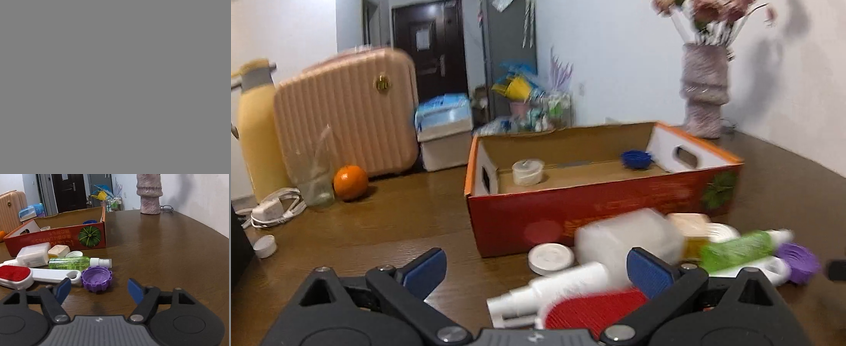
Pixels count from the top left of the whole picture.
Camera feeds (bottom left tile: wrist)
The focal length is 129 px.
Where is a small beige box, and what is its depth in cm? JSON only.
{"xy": [59, 251], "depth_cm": 28.9}
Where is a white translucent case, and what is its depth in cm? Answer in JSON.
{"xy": [32, 255], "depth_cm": 28.2}
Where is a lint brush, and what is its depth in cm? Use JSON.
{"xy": [12, 275], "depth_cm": 22.6}
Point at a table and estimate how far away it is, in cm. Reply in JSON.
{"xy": [168, 249], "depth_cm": 29.7}
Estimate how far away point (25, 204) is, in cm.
63.9
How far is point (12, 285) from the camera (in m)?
0.21
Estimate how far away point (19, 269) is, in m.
0.24
